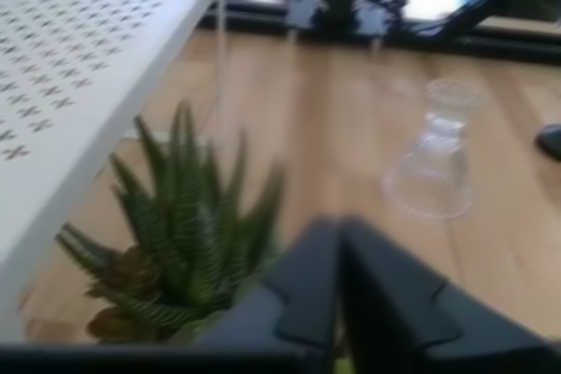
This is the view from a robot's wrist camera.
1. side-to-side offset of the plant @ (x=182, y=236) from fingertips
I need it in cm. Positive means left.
5.5
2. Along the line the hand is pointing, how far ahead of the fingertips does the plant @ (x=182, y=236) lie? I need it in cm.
9.4
